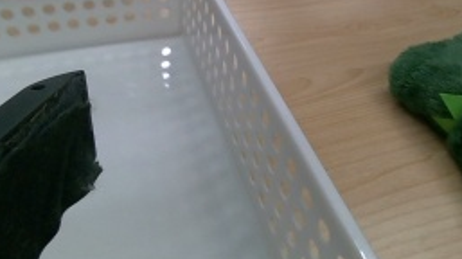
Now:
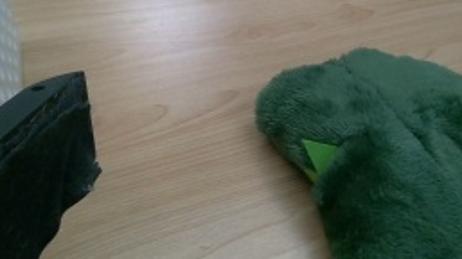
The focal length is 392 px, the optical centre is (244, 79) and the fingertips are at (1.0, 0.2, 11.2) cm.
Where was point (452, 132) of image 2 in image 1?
out of view
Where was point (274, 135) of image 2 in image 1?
[408, 96]
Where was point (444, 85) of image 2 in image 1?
out of view
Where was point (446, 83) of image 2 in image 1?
out of view
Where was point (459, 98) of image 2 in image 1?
out of view
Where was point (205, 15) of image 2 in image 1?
[319, 13]
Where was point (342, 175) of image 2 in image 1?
out of view
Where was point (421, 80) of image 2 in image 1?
out of view
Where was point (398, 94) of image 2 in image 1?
out of view
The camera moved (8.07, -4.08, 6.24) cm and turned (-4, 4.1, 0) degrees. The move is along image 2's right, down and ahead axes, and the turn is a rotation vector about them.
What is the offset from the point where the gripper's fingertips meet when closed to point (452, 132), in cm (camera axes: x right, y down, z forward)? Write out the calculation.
Same point in image 1: out of view, so can't triangulate
Estimated depth ≈ 20.0 cm
Right of the camera = (x - centre x) · depth / focal length = (452 - 244) · 20.0 / 392 = 10.6 cm
Down from the camera = (y - centre y) · depth / focal length = (132 - 79) · 20.0 / 392 = 2.7 cm
From the fingertips = (right, down, depth) - fingertips = (10.6, 2.7, 20.0) - (1.0, 0.2, 11.2) = (9.6, 2.5, 8.8) cm
If I closed now, would that point be between the fingertips? no
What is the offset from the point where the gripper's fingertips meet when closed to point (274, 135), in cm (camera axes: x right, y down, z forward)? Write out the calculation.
Same point in image 1: (408, 96)
Lens distortion: small
Without the rotation = (408, 96) rotated by (4, -4.1, 0) degrees = (376, 69)
Shift in x = 376 - 274 = 102 px
Pixels from centre = 376 - 244 = 132 px
Depth = (focal length · move right - pixels from centre · move ahead) / shift = (392 · 8.07 - 132 · 6.24) / 102 = (3163.44 - 823.68) / 102 = 2339.76 / 102 = 22.9 cm
Right of the camera = (x - centre x) · depth / focal length = (274 - 244) · 22.9 / 392 = 1.8 cm
Down from the camera = (y - centre y) · depth / focal length = (135 - 79) · 22.9 / 392 = 3.3 cm
From the fingertips = (right, down, depth) - fingertips = (1.8, 3.3, 22.9) - (1.0, 0.2, 11.2) = (0.8, 3.1, 11.7) cm
If I closed now, would that point be between the fingertips? no
